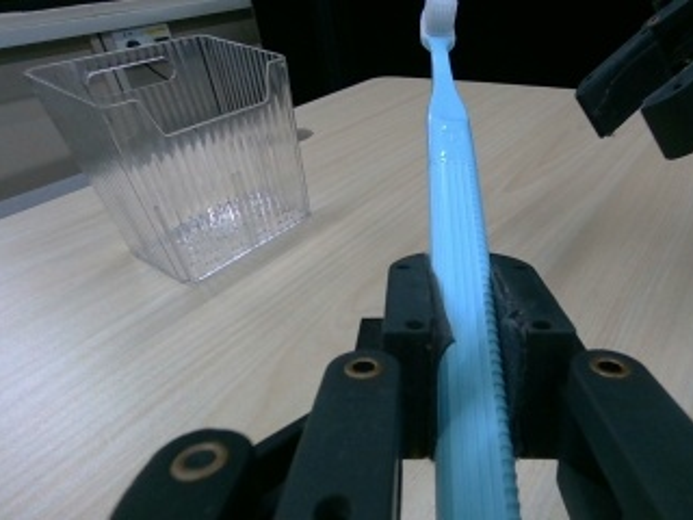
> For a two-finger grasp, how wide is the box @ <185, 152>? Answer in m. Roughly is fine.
Close to 0.12 m.
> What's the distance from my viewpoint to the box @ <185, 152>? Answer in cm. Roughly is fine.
The box @ <185, 152> sits about 24 cm away.
